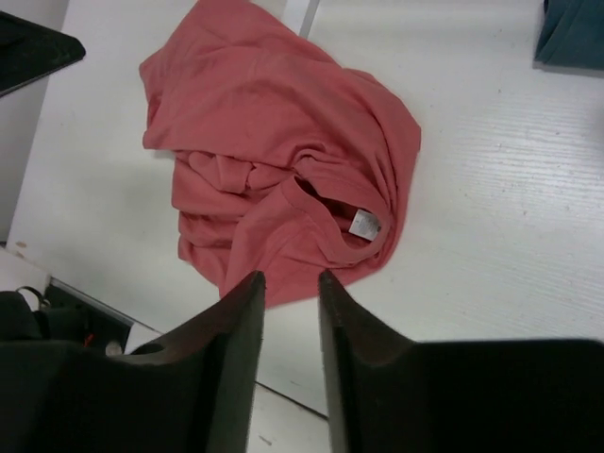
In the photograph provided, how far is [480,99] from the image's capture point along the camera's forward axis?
1.138ft

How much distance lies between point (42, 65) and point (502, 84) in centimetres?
37.3

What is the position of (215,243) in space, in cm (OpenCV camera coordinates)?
(-10.0, 1.7, 42.5)

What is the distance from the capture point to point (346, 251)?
0.353 metres

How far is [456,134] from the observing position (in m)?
0.353

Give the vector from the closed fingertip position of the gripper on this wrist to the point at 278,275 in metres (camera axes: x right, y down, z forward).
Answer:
(-0.021, 0.029, 0.247)

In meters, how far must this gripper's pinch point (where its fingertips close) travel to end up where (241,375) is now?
0.060

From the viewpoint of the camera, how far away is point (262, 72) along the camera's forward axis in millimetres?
379

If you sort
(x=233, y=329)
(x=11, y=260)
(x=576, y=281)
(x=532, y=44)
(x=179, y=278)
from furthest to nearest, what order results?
(x=11, y=260) → (x=179, y=278) → (x=532, y=44) → (x=576, y=281) → (x=233, y=329)

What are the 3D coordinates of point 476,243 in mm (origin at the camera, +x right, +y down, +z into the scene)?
(156, 12, 336)

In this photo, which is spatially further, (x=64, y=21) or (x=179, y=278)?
(x=64, y=21)

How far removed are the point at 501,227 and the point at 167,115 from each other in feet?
1.298

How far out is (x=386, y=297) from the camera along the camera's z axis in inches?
14.35

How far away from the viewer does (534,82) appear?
0.329 meters

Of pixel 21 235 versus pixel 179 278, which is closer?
pixel 179 278

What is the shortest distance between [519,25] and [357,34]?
159 millimetres

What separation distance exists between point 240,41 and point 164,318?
35.4 cm

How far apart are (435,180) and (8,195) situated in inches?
30.15

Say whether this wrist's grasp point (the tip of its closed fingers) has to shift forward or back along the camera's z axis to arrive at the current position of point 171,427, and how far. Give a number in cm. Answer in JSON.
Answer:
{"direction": "back", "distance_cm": 9.4}

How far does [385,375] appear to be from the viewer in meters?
0.041

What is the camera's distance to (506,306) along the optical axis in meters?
0.320

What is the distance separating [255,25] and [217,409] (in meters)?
0.447

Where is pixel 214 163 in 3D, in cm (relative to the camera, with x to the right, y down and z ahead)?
(-9.8, -7.2, 40.8)

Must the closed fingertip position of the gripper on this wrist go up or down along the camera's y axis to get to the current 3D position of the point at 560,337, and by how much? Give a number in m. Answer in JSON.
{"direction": "down", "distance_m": 0.069}

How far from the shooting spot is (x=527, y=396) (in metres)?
0.030

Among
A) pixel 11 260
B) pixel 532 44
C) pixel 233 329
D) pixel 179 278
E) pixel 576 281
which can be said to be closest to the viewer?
pixel 233 329

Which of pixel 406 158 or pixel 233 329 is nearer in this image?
pixel 233 329
